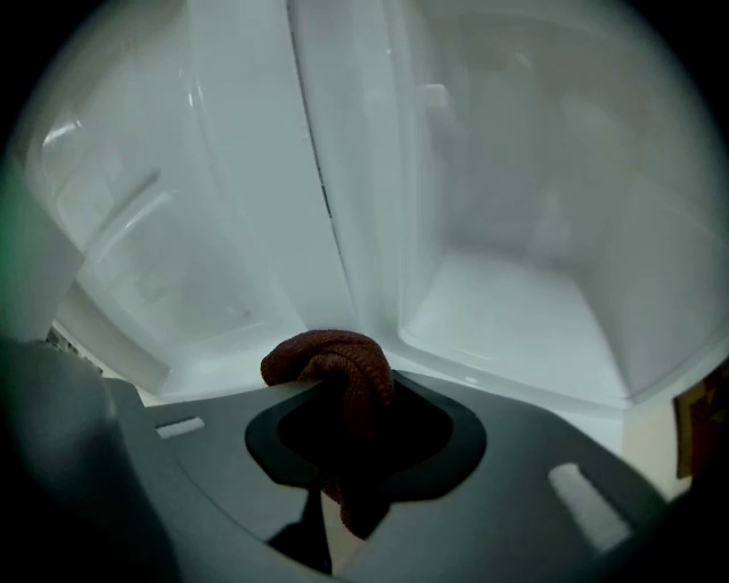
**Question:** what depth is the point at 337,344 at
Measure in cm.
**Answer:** 9.7 centimetres

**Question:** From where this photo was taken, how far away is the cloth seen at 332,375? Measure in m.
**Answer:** 0.088 metres

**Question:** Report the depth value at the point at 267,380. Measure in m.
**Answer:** 0.100 metres

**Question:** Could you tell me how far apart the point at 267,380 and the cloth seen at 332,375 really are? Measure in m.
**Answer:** 0.054 metres

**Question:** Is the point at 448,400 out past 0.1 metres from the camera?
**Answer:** no

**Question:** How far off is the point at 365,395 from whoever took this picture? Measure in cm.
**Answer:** 8.3 centimetres

